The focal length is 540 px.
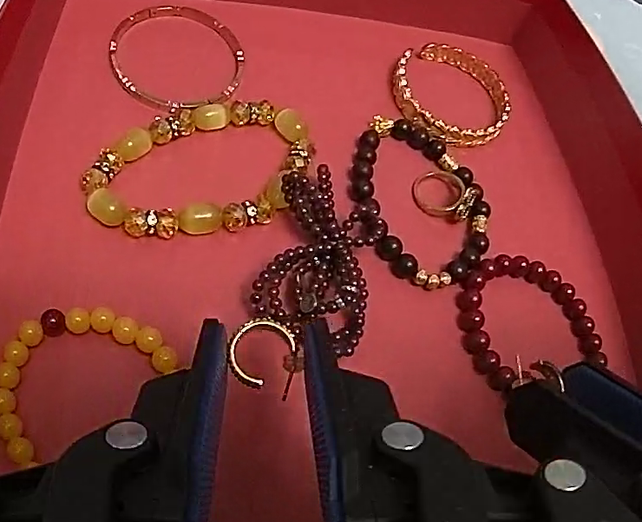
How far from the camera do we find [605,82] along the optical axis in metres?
0.20

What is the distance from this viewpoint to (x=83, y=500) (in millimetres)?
65

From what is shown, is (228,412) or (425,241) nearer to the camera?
(228,412)

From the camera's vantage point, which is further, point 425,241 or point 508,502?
point 425,241

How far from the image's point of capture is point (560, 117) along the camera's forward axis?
0.23 meters

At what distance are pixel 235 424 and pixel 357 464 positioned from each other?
0.07 meters

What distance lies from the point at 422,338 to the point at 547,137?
0.13 metres

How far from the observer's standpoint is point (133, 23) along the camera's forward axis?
200 mm

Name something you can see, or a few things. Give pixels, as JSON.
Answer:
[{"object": "pale yellow chunky bracelet", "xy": [193, 221]}, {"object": "yellow bead bracelet", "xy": [89, 323]}, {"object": "purple bead strand", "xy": [315, 274]}, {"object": "gold hoop earring", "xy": [237, 356]}]

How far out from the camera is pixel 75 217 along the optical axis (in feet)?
0.52

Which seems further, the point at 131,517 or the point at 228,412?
the point at 228,412

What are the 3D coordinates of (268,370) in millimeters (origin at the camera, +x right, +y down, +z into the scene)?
(-15, 32, 154)

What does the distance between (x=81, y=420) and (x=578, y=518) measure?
122 millimetres

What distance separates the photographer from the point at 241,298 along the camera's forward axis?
162mm

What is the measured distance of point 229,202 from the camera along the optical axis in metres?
0.18

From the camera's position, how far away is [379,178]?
7.84 inches

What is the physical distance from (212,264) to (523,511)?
119 mm

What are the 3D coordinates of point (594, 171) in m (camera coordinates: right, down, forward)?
(0.123, -0.036, 0.214)
